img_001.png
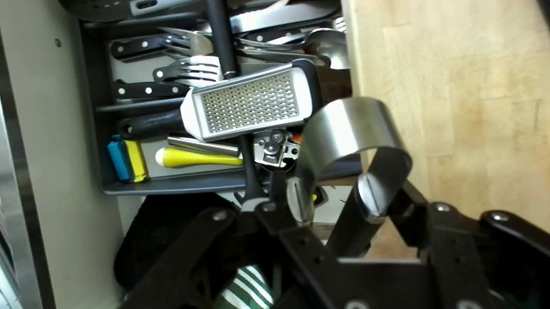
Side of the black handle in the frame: left.
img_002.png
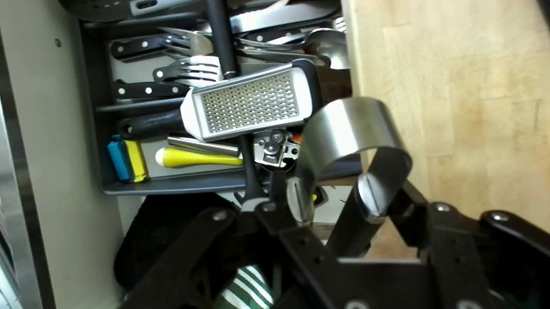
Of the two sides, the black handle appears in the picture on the left.
